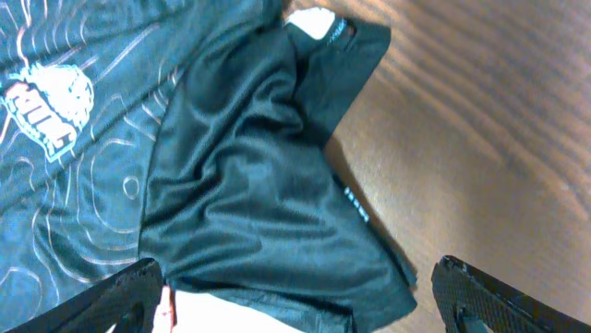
1. From the camera, how far is the surface at (357, 135)?
a) 9.7 cm b) 4.8 cm c) 40.5 cm d) 19.8 cm
d) 19.8 cm
2. From where this photo was taken, how far away is the surface at (351, 26)?
a) 18.5 cm b) 30.1 cm c) 11.3 cm
a) 18.5 cm
3. Straight-line distance, the surface at (355, 103) to the surface at (233, 203)?
a) 10.5 cm b) 38.7 cm c) 5.4 cm d) 20.1 cm
a) 10.5 cm
4. Depth of the surface at (233, 203) from the viewer?
a) 36.0 cm b) 64.3 cm c) 20.1 cm
c) 20.1 cm
5. Measure the straight-line distance from the surface at (351, 26) to the surface at (128, 117).
a) 15.3 cm b) 24.5 cm
a) 15.3 cm
